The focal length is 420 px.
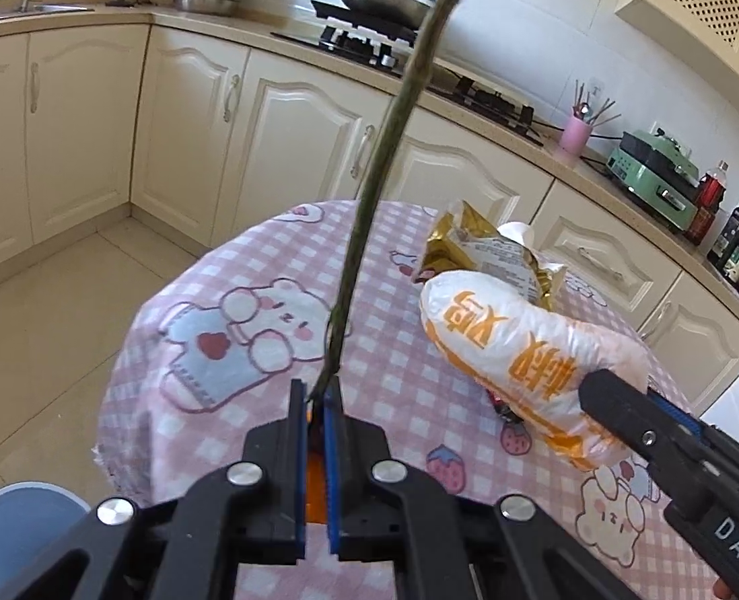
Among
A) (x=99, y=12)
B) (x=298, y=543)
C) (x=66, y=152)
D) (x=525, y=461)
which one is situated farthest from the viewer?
(x=66, y=152)

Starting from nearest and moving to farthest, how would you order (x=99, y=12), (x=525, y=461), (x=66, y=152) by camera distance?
(x=525, y=461) → (x=99, y=12) → (x=66, y=152)

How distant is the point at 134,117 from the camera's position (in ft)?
3.673

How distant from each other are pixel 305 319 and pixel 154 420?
124mm

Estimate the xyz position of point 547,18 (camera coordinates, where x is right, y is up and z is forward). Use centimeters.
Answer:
(64.8, 93.3, 107.5)

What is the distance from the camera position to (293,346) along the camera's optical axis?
25.4 centimetres

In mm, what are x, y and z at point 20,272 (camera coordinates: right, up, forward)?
(-1097, 79, 967)

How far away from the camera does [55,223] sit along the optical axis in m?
1.027

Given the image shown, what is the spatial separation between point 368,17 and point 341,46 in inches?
5.74

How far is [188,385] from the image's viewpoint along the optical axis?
201 mm

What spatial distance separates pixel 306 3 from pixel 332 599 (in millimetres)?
1726

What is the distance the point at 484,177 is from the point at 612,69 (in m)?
0.794

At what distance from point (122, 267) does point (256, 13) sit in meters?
1.147

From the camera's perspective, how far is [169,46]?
0.967 meters

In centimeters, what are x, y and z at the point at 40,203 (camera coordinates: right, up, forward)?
(-97.7, 28.9, 92.7)

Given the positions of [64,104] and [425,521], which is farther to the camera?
[64,104]

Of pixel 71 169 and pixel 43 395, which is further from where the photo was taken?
pixel 71 169

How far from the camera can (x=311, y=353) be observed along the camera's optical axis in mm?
256

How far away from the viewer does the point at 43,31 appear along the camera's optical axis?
620mm

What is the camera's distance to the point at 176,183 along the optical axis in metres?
1.216

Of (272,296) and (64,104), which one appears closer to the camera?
(272,296)

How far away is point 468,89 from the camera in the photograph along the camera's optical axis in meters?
1.080

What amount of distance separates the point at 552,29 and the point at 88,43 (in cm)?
145.5
